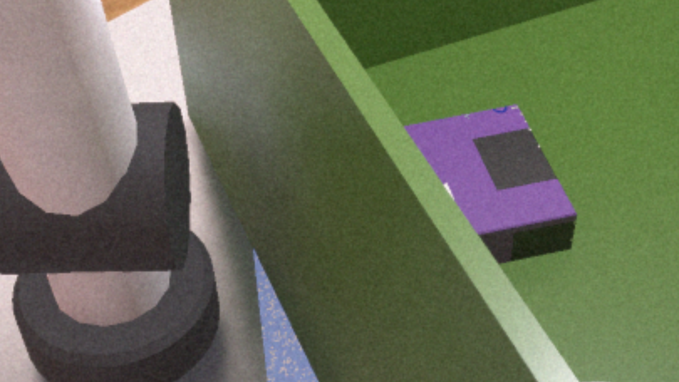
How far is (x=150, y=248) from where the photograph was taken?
1.560 ft

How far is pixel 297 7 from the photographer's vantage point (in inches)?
15.18

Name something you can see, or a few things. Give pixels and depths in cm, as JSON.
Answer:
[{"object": "box", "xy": [500, 181], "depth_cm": 59.1}]

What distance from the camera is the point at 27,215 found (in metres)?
0.468

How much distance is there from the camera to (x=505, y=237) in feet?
1.882

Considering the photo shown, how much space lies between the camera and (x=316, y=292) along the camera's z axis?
48.8 centimetres

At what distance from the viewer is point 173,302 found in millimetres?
536

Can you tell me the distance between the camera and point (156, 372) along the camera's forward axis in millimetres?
529

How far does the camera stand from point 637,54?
0.701 meters
